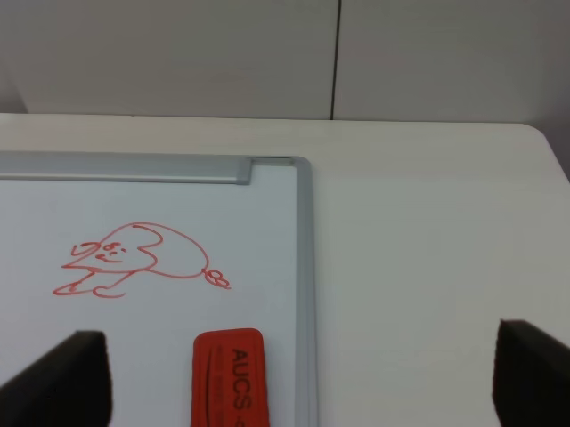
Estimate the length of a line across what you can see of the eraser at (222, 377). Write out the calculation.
Actual size ≈ 5.4 cm
Edges: (192, 377), (264, 377)
Size in pixels = 264 - 192 = 72 px
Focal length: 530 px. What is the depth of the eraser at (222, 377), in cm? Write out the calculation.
Distance from the camera = focal length × actual size / size in pixels = 530 × 5.4 / 72 = 39.8 cm
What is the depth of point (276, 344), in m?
0.453
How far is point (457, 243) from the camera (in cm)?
53.2
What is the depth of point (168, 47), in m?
0.646
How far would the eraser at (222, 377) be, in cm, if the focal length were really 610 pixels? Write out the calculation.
Distance from the camera = focal length × actual size / size in pixels = 610 × 5.4 / 72 = 45.8 cm
